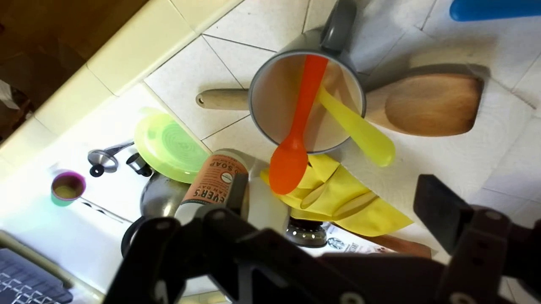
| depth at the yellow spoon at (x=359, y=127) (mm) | 227 |
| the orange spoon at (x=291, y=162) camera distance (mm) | 278 |
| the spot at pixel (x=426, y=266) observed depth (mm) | 91 |
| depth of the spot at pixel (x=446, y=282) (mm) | 74 |
